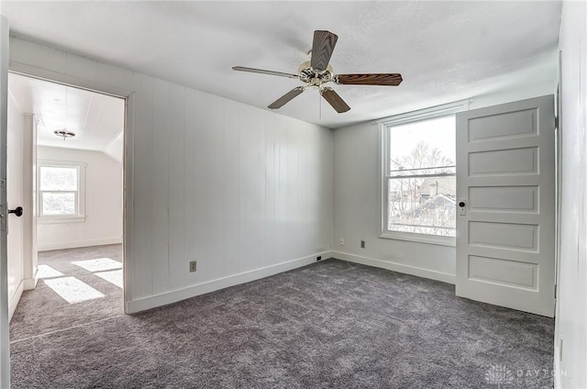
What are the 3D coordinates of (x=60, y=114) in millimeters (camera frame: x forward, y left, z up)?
(3629, 3163, 1087)

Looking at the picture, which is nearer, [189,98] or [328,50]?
[328,50]

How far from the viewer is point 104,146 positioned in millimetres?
5770

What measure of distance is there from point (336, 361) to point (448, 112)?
3.28 meters

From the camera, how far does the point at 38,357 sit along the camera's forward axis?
1881mm

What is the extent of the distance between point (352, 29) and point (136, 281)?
2.89 m

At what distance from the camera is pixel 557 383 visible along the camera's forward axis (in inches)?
59.2

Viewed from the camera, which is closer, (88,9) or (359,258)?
(88,9)

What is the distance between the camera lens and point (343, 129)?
15.4 ft

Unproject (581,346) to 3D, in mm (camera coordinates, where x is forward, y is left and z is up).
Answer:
(814, -877, -461)

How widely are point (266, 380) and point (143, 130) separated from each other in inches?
95.9

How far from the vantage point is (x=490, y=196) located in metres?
2.88

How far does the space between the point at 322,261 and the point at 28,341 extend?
11.7 feet

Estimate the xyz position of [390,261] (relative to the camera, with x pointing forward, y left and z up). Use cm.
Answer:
(406, -147, -102)

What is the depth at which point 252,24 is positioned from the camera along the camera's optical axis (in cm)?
185

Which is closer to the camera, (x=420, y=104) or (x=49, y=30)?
(x=49, y=30)

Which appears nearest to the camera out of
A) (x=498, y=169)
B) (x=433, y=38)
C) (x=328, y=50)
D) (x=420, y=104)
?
(x=328, y=50)

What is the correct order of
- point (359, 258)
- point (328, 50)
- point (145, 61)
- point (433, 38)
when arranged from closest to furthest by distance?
point (328, 50) < point (433, 38) < point (145, 61) < point (359, 258)

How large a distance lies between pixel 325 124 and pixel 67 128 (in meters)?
4.25

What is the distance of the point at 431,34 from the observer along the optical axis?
6.44 ft

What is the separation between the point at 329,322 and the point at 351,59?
2.33m

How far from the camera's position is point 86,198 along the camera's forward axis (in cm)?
621

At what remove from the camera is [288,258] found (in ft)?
13.5
